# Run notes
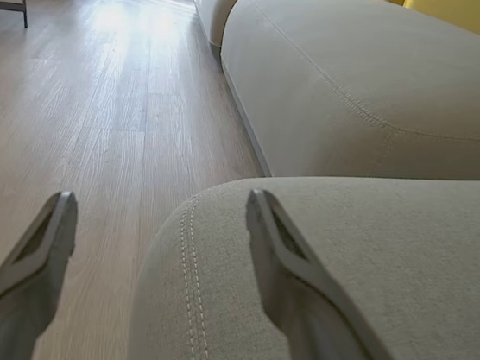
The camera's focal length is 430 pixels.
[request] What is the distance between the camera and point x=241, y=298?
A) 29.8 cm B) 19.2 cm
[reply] A
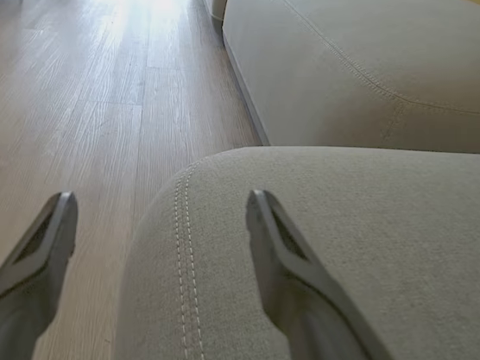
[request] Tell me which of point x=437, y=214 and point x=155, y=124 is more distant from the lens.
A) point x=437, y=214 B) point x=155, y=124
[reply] B
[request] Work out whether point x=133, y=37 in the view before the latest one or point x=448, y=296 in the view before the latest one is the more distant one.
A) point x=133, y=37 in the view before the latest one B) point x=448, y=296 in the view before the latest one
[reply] A
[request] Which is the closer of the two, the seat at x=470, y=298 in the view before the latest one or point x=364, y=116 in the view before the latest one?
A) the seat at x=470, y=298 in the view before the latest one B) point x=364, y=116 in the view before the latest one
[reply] A
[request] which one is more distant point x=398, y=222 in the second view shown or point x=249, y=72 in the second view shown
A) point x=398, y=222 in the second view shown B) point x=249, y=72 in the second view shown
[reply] B
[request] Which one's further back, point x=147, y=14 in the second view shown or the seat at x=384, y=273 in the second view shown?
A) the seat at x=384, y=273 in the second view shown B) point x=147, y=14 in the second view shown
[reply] B
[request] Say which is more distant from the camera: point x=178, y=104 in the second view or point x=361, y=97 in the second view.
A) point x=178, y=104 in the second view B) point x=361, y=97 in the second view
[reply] A
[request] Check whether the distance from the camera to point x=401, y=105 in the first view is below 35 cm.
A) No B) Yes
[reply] A
